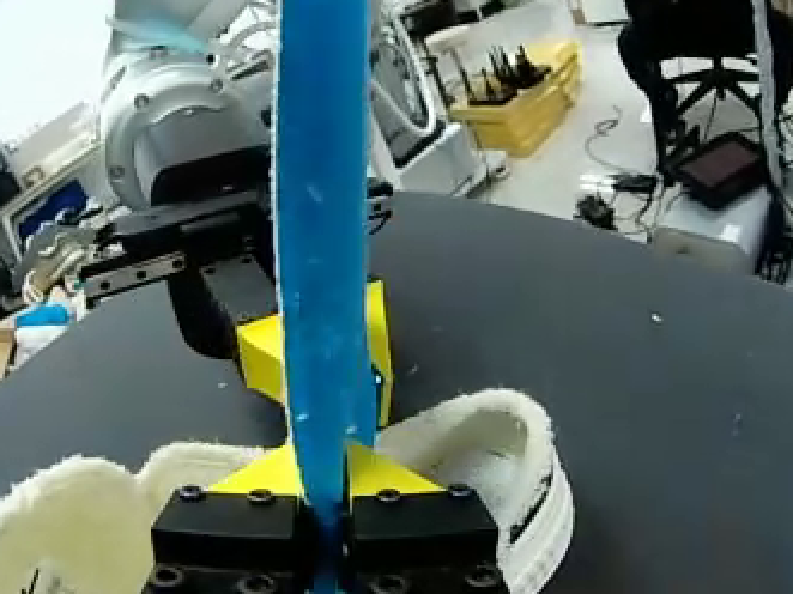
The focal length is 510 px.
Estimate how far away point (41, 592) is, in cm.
9.8
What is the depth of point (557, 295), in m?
0.270
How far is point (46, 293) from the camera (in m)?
1.308
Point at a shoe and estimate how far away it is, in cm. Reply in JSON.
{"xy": [58, 549], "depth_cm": 10.9}
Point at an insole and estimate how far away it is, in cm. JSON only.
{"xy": [329, 61], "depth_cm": 6.0}
